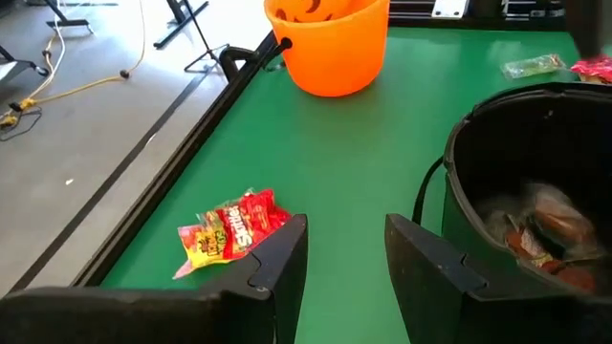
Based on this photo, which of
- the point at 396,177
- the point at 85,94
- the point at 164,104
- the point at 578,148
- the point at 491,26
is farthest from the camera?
the point at 85,94

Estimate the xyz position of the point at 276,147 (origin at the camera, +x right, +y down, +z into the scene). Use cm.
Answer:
(-4.5, -3.8, 43.5)

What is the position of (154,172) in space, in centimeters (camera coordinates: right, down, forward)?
(-82.0, -1.4, 163.8)

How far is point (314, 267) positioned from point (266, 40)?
0.44 meters

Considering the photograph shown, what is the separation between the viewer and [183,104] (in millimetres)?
1953

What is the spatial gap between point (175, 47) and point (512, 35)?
8.159 feet

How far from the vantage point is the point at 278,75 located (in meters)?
0.54

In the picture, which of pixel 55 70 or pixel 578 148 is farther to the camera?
pixel 55 70

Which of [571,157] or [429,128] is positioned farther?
[429,128]

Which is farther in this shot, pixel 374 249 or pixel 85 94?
pixel 85 94

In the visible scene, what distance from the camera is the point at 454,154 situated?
0.22m

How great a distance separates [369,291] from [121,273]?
11.15 inches

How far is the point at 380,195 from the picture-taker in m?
0.36

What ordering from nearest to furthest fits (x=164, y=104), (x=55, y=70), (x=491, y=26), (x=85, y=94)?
(x=491, y=26) → (x=164, y=104) → (x=85, y=94) → (x=55, y=70)

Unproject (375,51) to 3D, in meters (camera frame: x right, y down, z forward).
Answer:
(0.092, -0.171, 0.425)

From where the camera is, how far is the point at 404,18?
0.56 meters

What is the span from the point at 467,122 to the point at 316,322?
21.9 cm

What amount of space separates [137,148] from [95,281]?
5.367 ft

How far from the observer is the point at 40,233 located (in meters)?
1.53

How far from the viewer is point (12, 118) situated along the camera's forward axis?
2.22 metres

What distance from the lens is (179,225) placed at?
0.39m

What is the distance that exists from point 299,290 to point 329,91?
0.40 m

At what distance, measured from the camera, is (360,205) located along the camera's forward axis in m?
0.36
